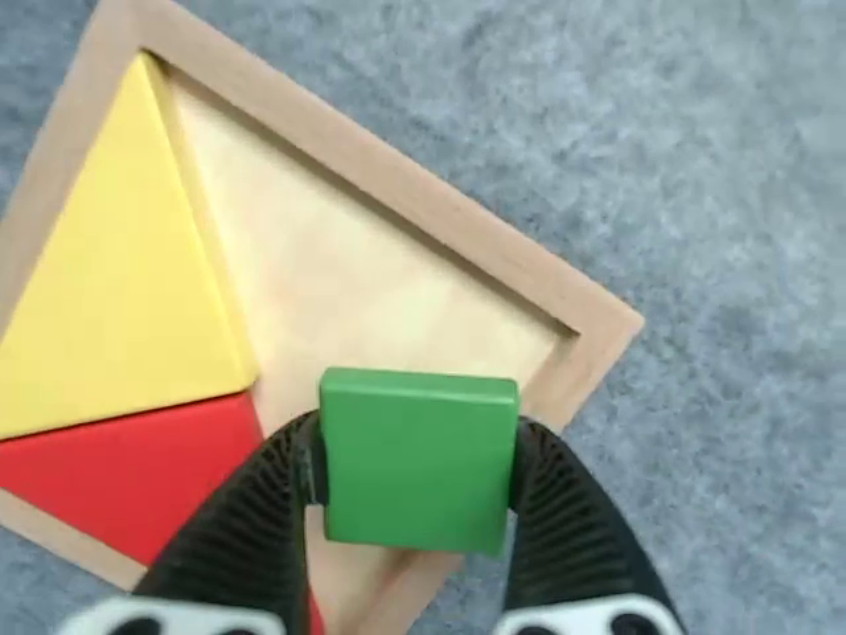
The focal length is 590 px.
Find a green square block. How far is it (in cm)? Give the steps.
Location: (418, 443)
Edges: (327, 454), (510, 468)
Apparent span = √((510 - 327)² + (468 - 454)²) = 184 px
Actual span ≈ 3.5 cm
Depth = focal length × actual span / apparent span = 590 × 3.5 / 184 = 11.2 cm
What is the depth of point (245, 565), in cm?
8.2
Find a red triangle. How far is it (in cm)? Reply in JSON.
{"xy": [124, 479], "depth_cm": 13.4}
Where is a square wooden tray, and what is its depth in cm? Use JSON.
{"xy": [365, 263], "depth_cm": 12.9}
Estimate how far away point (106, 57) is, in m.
0.113
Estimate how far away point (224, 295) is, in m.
0.125
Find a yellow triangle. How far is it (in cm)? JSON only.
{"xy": [124, 327], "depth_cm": 12.5}
